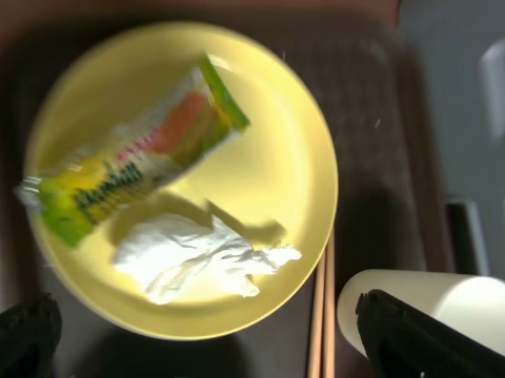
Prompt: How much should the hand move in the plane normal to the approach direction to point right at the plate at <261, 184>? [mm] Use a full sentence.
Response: The sideways and vertical offset from the gripper's axis to the plate at <261, 184> is 37 mm right and 25 mm down.

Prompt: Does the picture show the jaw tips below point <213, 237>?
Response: Yes.

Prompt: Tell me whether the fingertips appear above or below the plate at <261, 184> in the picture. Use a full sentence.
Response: The fingertips appear below the plate at <261, 184> in the picture.

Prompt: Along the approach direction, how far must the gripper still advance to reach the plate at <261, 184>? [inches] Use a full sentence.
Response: For the fingertips to be even with the plate at <261, 184>, the arm must advance 5.4 in.

